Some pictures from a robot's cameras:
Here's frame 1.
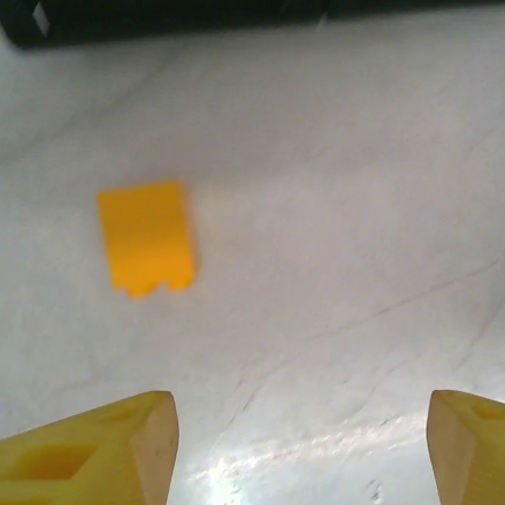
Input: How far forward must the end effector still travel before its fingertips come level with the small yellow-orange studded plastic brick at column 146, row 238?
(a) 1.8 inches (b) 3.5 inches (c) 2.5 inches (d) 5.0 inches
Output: b
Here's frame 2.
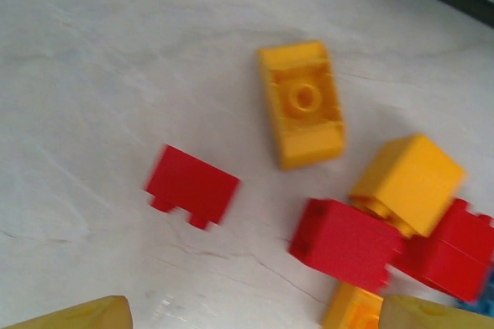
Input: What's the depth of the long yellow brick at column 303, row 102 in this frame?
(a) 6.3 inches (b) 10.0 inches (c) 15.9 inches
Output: a
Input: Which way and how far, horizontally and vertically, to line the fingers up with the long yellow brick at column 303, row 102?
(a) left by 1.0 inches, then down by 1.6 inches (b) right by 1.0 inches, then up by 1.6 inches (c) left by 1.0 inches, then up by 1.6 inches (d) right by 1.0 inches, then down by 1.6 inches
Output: b
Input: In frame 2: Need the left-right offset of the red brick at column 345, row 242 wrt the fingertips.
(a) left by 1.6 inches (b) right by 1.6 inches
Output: b
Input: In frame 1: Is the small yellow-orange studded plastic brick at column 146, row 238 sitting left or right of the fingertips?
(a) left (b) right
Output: a
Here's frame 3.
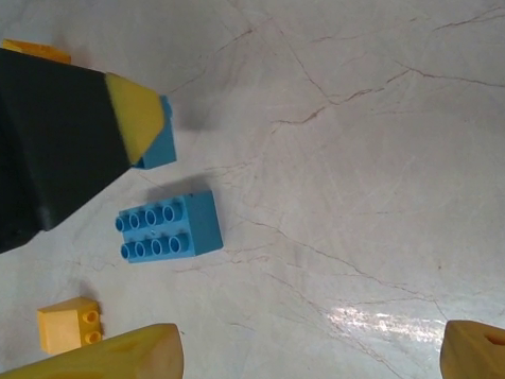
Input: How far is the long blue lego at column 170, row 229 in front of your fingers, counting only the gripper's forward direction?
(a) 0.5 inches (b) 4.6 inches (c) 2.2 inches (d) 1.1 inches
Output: b
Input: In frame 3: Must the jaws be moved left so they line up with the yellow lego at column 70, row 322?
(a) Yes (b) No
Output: a
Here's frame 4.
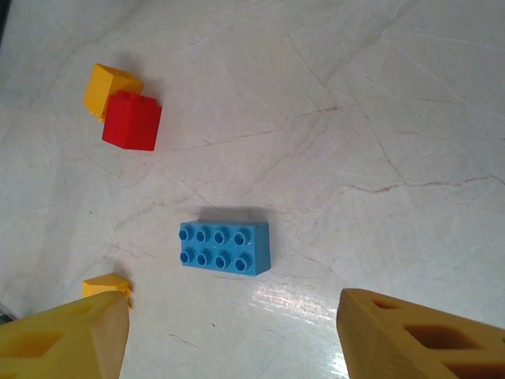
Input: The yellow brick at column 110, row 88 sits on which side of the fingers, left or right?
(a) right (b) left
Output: b
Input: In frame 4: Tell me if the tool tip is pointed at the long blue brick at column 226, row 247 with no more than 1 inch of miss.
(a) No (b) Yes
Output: a
